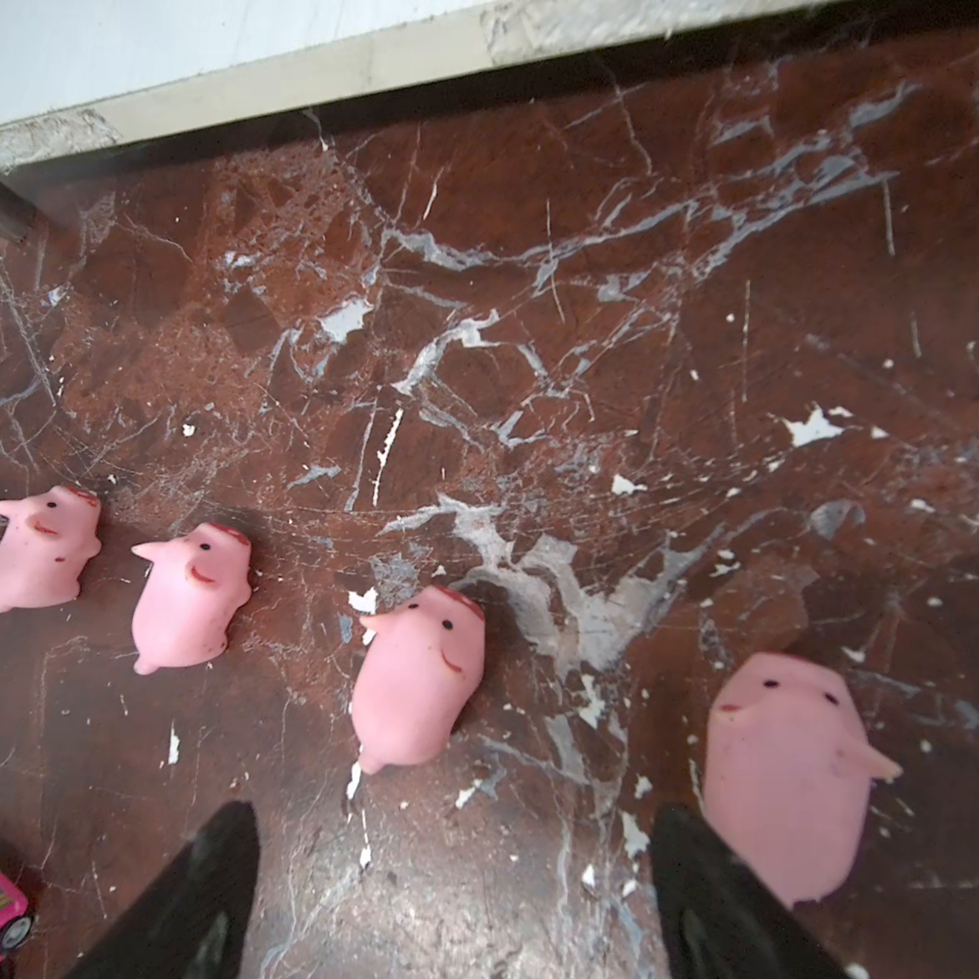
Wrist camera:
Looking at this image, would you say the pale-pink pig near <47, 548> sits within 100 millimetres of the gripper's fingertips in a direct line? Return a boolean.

False

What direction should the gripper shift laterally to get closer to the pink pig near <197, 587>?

Left

